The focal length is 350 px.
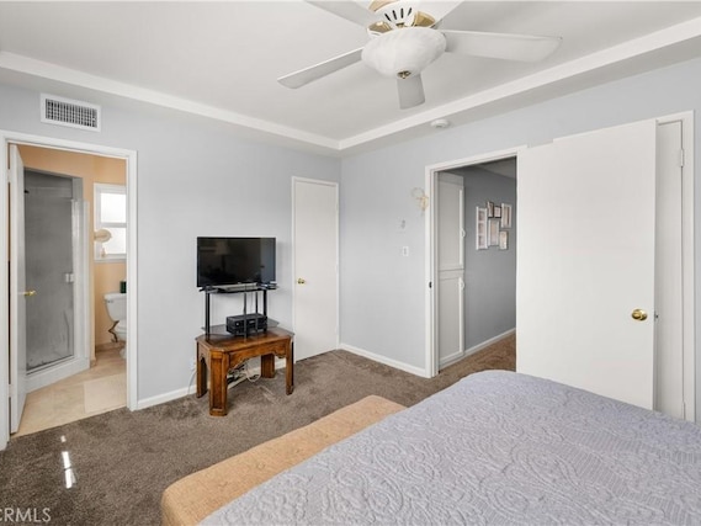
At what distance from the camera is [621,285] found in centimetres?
230

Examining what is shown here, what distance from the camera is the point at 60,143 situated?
2409 millimetres

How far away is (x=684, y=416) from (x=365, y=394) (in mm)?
2135

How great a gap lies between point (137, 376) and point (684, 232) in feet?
12.9

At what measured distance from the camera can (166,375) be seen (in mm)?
2963

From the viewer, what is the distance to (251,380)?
3374mm

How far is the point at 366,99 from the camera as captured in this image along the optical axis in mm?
2828

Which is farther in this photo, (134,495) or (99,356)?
(99,356)

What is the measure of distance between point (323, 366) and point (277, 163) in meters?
2.25

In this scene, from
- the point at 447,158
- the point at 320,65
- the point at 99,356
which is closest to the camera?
the point at 320,65

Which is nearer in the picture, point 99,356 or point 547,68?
point 547,68

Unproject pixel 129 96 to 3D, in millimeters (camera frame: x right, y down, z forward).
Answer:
(-1594, -1198, 2457)

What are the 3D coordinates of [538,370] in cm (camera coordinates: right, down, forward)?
(139, 80, 267)

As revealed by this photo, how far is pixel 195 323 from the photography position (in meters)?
3.14

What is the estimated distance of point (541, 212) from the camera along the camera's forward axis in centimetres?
263

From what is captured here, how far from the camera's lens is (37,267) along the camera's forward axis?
3.27 meters

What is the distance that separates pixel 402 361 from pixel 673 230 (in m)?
2.47

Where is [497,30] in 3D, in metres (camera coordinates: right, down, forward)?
(0.81, -1.30, 2.00)

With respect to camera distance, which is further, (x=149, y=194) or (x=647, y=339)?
(x=149, y=194)

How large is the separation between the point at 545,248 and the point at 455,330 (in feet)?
5.75

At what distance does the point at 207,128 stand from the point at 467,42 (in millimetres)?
2445

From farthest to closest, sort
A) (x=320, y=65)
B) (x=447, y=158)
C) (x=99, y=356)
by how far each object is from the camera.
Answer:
(x=99, y=356)
(x=447, y=158)
(x=320, y=65)

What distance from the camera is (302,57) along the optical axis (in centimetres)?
218
